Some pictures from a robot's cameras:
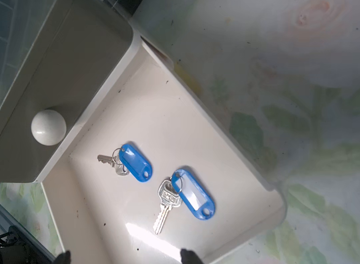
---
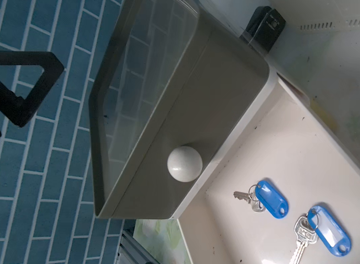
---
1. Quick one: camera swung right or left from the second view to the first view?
Right
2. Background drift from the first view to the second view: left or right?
Right
